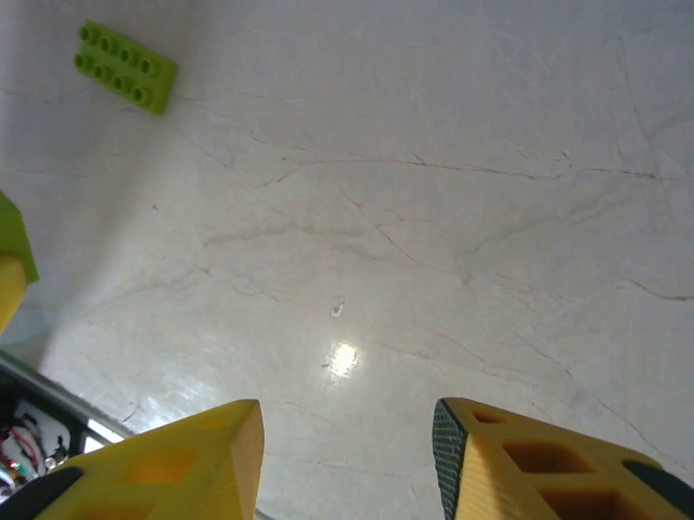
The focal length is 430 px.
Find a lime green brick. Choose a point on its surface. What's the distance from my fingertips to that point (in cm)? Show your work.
Where the fingertips would meet: pixel (348, 422), depth ≈ 9.3 cm
Lime green brick: pixel (110, 59), depth ≈ 24.9 cm
Forward = object depth - fingertip depth = 24.9 - 9.3 = 15.6 cm
Right of the fingertips ≈ -13.9 cm
Down from the fingertips ≈ -15.5 cm
Total distance = √(forward² + right² + down²) = √(15.6² + (-13.9)² + (-15.5)²) = 26.0 cm
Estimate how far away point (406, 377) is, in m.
0.234
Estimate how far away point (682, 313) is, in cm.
18.2
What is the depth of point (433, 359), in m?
0.227
